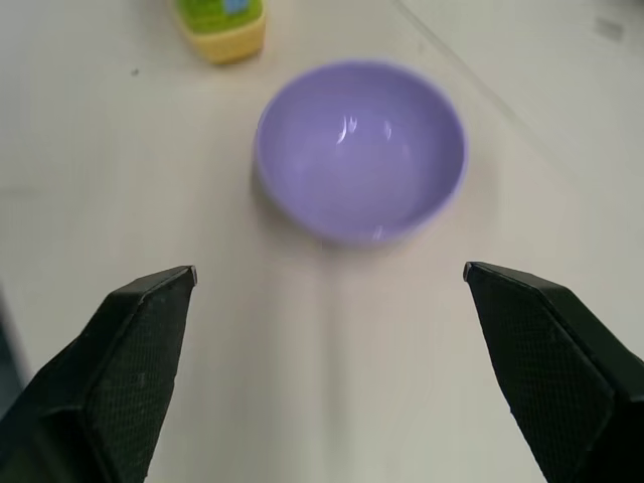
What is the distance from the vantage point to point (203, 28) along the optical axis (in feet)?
0.953

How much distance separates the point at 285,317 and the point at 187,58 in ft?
0.749

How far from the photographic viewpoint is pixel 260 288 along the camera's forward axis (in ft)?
0.827

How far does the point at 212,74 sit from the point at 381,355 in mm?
250

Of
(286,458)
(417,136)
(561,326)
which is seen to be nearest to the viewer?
(561,326)

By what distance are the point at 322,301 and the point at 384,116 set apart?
0.458 ft

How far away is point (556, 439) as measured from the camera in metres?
0.068

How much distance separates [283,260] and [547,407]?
200 mm

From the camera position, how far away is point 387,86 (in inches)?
10.92

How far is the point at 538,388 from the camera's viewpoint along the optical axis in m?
0.072

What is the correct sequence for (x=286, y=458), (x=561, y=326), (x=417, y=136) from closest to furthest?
(x=561, y=326), (x=286, y=458), (x=417, y=136)

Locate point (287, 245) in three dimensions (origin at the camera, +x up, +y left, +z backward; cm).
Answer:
(-0.2, 1.9, -26.3)

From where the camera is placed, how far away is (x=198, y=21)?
28.7 centimetres

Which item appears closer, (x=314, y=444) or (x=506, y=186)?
(x=314, y=444)

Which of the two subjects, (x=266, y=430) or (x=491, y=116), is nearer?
(x=266, y=430)

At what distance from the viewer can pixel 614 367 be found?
59 mm

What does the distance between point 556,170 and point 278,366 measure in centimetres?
24.4

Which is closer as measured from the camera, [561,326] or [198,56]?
[561,326]

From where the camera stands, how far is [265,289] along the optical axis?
252 mm

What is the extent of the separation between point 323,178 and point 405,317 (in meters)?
0.107

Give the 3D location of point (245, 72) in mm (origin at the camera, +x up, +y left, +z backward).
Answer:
(136, 58, -320)

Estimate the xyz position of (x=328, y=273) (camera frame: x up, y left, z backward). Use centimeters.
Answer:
(-2.1, -0.8, -25.7)

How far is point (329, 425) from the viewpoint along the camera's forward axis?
22.2 centimetres
